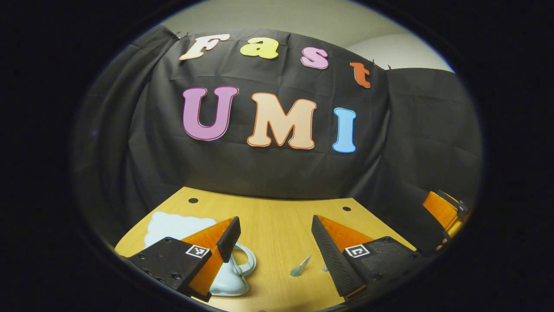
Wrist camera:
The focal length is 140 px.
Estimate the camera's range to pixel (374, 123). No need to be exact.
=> Pixel (374, 123) is at a depth of 671 mm.
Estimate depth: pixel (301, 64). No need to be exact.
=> Seen from the camera, pixel (301, 64) lies at a depth of 591 mm.
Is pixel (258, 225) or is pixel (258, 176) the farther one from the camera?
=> Checking pixel (258, 225) against pixel (258, 176), the farther from the camera turns out to be pixel (258, 176).
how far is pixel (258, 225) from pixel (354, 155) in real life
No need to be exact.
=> The distance of pixel (354, 155) from pixel (258, 225) is about 650 mm.
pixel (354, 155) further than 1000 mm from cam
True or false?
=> false
